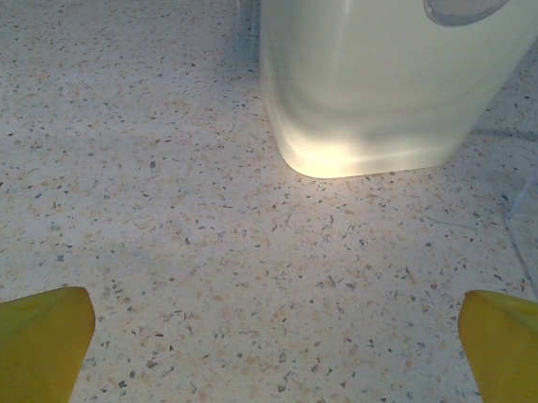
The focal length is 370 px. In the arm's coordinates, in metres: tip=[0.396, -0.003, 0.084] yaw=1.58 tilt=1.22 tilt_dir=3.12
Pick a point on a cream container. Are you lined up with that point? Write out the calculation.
Cream container: pixel (383, 72)
Where the gripper would land if lowered vertically: (258, 384)
Gap right in the image ~ 0.047 m
Gap up in the image ~ 0.108 m
Image right, in the arm's axes = (cos(yaw), sin(yaw)) = (cos(1.58), sin(1.58)) = (-0.009, 1.000)
Image up, in the arm's axes = (-sin(yaw), cos(yaw)) = (-1.000, -0.009)
Move = gap right * image right + gap up * image up = 0.047 * (-0.009, 1.000) + 0.108 * (-1.000, -0.009) = (-0.108, 0.046) m
Goal = tip + move = (0.396, -0.003) + (-0.108, 0.046) = (0.288, 0.043) m
Distance to move = sqrt((-0.108)**2 + 0.046**2) = 0.117 m
Lined up (within 0.02 m)? 0.117 >= 0.02, so no
